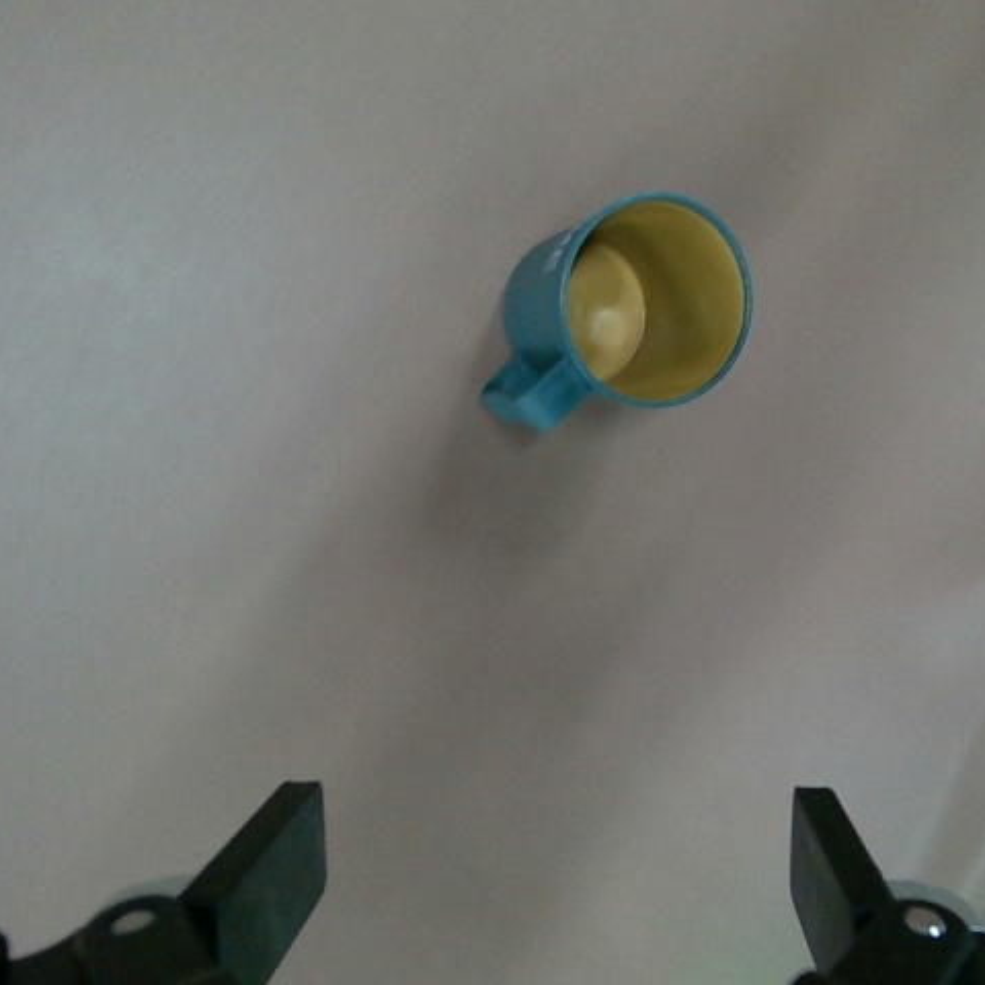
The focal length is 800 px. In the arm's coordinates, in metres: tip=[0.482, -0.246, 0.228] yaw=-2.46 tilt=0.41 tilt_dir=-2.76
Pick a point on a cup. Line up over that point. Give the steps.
Cup: at (635, 308)
Spot straight below the gripper: (399, 542)
Gap right in the image ≈ 0.125 m
Gap up in the image ≈ 0.108 m
Image right, in the arm's axes = (cos(yaw), sin(yaw)) = (cos(-2.46), sin(-2.46)) = (-0.777, -0.630)
Image up, in the arm's axes = (-sin(yaw), cos(yaw)) = (0.630, -0.777)
Move = gap right × image right + gap up × image up = 0.125 × (-0.777, -0.630) + 0.108 × (0.630, -0.777) = (-0.029, -0.163) m
Goal = tip + move = (0.482, -0.246) + (-0.029, -0.163) = (0.453, -0.409) m
Length of the move = √((-0.029)² + (-0.163)²) = 0.166 m
Lined up before moving (within 0.02 m)? 0.166 ≥ 0.02, so no
